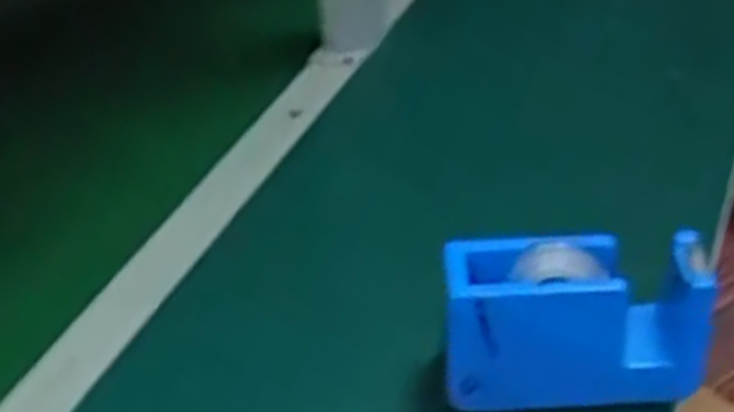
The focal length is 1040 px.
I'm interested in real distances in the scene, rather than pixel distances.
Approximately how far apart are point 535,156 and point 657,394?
1.127 metres

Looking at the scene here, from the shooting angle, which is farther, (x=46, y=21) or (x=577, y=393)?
(x=46, y=21)

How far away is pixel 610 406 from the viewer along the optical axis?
52.5 centimetres

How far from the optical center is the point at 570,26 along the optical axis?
133.9cm

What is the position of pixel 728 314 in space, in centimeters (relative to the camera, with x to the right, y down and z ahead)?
(48.9, 14.7, 138.5)

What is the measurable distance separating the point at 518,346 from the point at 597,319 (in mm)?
40

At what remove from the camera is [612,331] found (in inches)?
19.79

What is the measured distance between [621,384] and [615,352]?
0.068 feet

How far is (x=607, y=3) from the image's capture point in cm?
131.6

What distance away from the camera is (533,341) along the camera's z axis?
1.649 feet

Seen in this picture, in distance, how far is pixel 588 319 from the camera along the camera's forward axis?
19.56 inches

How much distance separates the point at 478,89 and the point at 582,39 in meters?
0.192

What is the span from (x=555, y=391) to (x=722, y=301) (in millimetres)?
961

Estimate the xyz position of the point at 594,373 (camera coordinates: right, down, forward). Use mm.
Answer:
(115, 84, 515)

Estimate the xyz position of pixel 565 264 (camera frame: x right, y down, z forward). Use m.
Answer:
(0.097, 0.029, 0.502)

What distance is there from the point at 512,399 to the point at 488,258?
7.4 centimetres

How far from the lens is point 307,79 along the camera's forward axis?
2.687 ft

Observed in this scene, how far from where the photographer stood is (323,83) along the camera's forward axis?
32.60 inches

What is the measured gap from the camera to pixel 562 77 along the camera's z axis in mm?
1444
